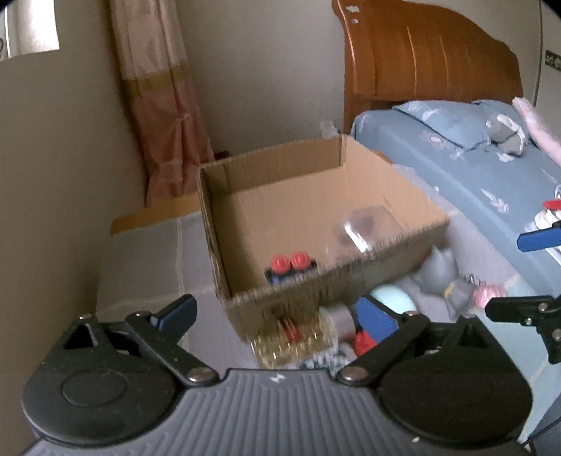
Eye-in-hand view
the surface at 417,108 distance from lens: 93 centimeters
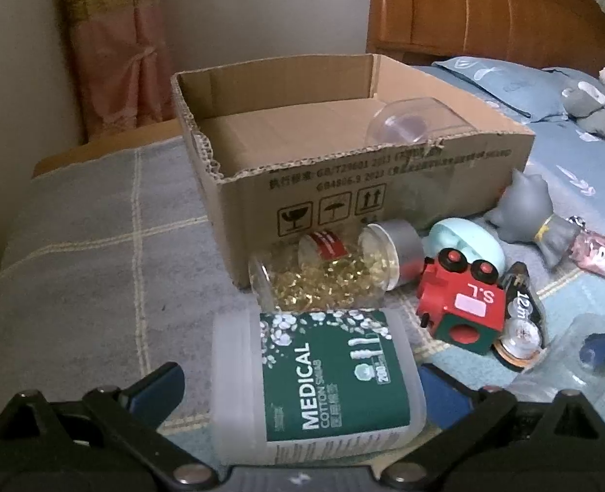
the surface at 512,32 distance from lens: 111 centimeters
